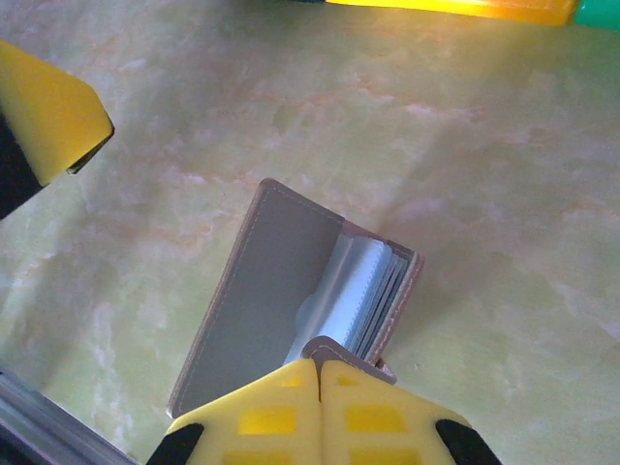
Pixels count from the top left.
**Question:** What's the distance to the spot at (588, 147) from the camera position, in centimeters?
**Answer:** 17.2 centimeters

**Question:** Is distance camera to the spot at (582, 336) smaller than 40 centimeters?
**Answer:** Yes

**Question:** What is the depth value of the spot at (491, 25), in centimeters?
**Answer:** 19.6 centimeters

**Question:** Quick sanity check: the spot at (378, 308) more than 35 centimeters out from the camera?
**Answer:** No

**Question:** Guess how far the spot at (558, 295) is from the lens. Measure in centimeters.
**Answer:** 16.8 centimeters

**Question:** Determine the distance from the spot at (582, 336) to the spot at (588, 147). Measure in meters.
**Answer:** 0.085 meters

